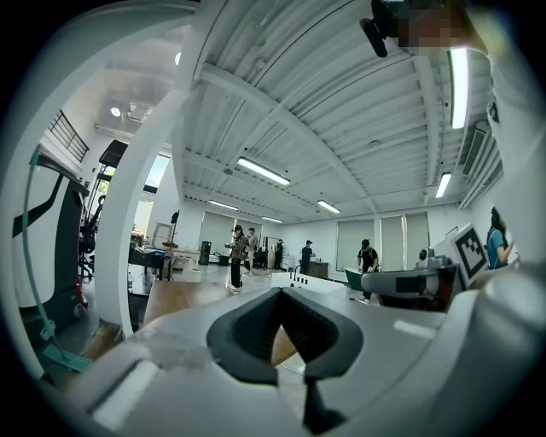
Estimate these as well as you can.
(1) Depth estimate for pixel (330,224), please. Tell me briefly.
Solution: The distance between the lens and pixel (330,224) is 5090 millimeters.
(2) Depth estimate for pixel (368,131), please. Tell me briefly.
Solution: The distance between the lens and pixel (368,131) is 1479 millimeters.
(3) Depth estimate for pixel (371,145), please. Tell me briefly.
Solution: The distance between the lens and pixel (371,145) is 1687 millimeters.
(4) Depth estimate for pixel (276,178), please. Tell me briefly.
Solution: The distance between the lens and pixel (276,178) is 2570 millimeters.
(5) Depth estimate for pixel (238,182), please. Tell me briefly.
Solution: The distance between the lens and pixel (238,182) is 3632 millimeters.
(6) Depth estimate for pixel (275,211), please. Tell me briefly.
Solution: The distance between the lens and pixel (275,211) is 5606 millimeters.
